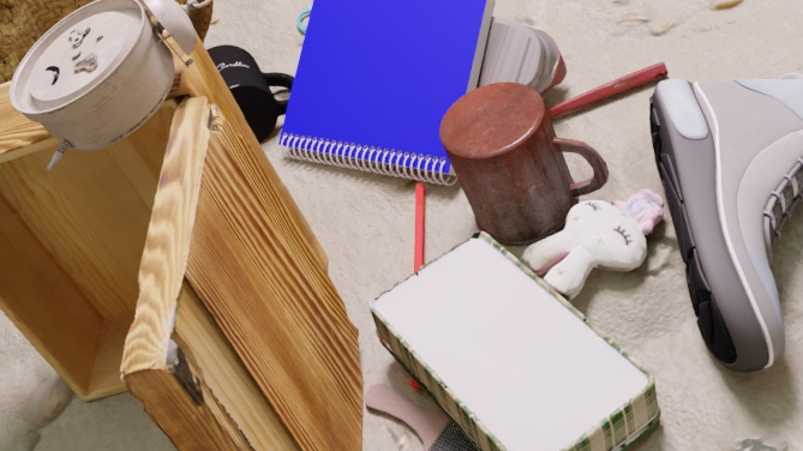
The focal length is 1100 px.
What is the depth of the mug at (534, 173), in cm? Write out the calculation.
Edges: (446, 112), (562, 228)
Physical size across the view ≈ 13.3 cm
Size in pixels = √((562 − 446)² + (228 − 112)²) = 164 px
Depth = focal length × physical size ÷ size in pixels = 1100 × 13.3 ÷ 164 = 89.2 cm
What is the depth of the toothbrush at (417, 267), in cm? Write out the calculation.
Edges: (421, 183), (416, 388)
Physical size across the view ≈ 16.7 cm
Size in pixels = √((421 − 416)² + (388 − 183)²) = 205 px
Depth = focal length × physical size ÷ size in pixels = 1100 × 16.7 ÷ 205 = 89.6 cm
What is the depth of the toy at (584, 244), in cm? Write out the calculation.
Edges: (526, 263), (664, 200)
Physical size across the view ≈ 11.6 cm
Size in pixels = √((664 − 526)² + (263 − 200)²) = 152 px
Depth = focal length × physical size ÷ size in pixels = 1100 × 11.6 ÷ 152 = 83.9 cm
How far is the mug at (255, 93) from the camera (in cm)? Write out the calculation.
Edges: (218, 45), (271, 138)
Physical size across the view ≈ 11.0 cm
Size in pixels = √((271 − 218)² + (138 − 45)²) = 107 px
Depth = focal length × physical size ÷ size in pixels = 1100 × 11.0 ÷ 107 = 113.1 cm
